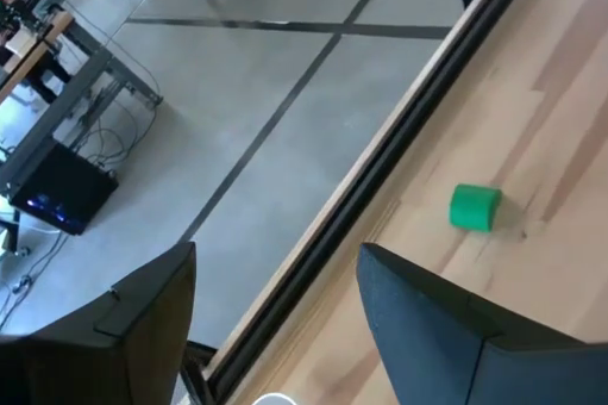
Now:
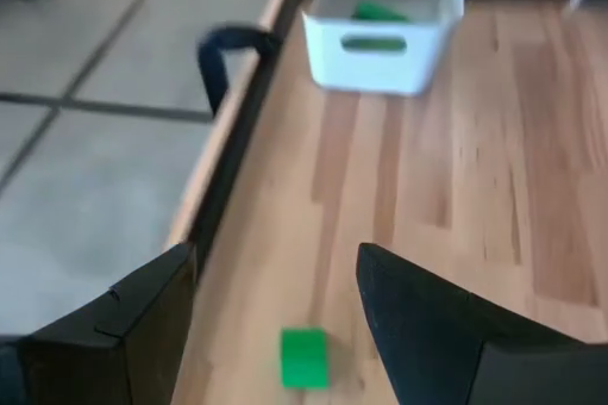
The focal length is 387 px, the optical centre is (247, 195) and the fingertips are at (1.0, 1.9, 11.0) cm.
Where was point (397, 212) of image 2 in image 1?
out of view
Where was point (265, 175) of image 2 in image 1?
[492, 67]
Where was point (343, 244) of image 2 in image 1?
[552, 127]
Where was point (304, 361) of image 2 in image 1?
[470, 207]
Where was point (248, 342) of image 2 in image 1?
[432, 193]
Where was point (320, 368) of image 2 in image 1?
[483, 214]
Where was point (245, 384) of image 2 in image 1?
[422, 219]
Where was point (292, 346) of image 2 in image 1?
[461, 198]
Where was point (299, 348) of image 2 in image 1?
[468, 197]
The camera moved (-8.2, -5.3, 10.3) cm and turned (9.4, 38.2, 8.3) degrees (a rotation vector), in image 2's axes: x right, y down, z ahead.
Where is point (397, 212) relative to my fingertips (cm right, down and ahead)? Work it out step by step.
Same point in image 1: out of view, so can't triangulate
Depth ≈ 32.0 cm
Right of the camera = (x − centre x) × depth ÷ focal length = (397 − 247) × 32.0 ÷ 387 = 12.4 cm
Down from the camera = (y − centre y) × depth ÷ focal length = (212 − 195) × 32.0 ÷ 387 = 1.4 cm
Offset = (right, down, depth) − fingertips = (12.4, 1.4, 32.0) − (1.0, 1.9, 11.0) = (11.4, -0.5, 21.0) cm
Between the fingers? no
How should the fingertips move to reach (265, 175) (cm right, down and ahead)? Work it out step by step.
Same point in image 1: (492, 67)
Lens distortion: small
Corrected for the turn = (492, 67) rotated by (-9.4, -38.2, -8.3) degrees = (192, 138)
Shift in x = 192 − 265 = -73 px
Pixels from centre = 192 − 247 = -55 px
Depth = (focal length × move right − pixels from centre × move ahead) ÷ shift = (387 × (-8.2) − (-55) × 10.3) ÷ (-73) = (-3173.4 − (-566.5)) ÷ (-73) = -2606.9 ÷ (-73) = 35.7 cm
Right of the camera = (x − centre x) × depth ÷ focal length = (265 − 247) × 35.7 ÷ 387 = 1.7 cm
Down from the camera = (y − centre y) × depth ÷ focal length = (175 − 195) × 35.7 ÷ 387 = -1.8 cm
Offset = (right, down, depth) − fingertips = (1.7, -1.8, 35.7) − (1.0, 1.9, 11.0) = (0.7, -3.7, 24.7) cm
Between the fingers? no
